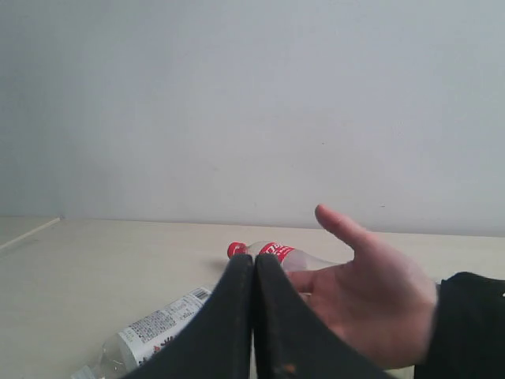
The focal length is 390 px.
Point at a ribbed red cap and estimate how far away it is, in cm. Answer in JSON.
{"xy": [239, 246], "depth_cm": 63.4}
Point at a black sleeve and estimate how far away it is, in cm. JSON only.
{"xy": [467, 347], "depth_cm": 22.4}
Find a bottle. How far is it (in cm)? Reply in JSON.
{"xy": [129, 349], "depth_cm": 41.0}
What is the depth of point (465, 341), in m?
0.23
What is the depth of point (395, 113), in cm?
63.0
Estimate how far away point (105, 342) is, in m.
0.52
